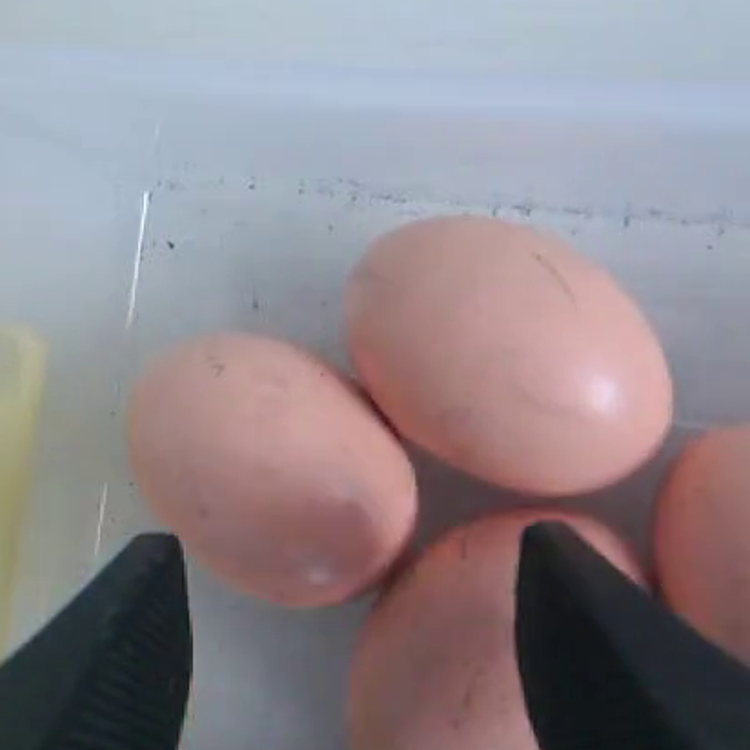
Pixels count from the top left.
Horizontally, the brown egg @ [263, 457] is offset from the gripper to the left.
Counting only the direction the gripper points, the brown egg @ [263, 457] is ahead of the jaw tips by 31 mm.
